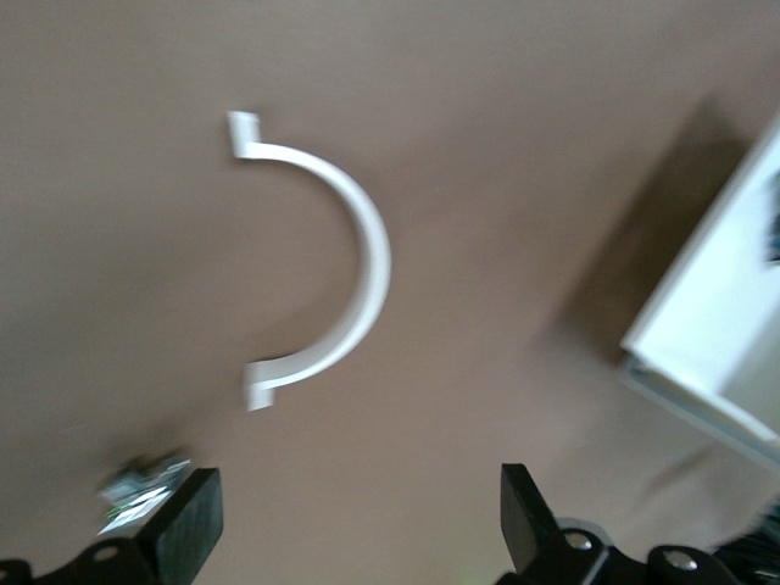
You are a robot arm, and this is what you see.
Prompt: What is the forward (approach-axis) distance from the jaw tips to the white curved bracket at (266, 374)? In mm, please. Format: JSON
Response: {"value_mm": 167}

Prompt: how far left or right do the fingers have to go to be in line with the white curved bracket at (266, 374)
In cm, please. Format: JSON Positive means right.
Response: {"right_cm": -8.0}

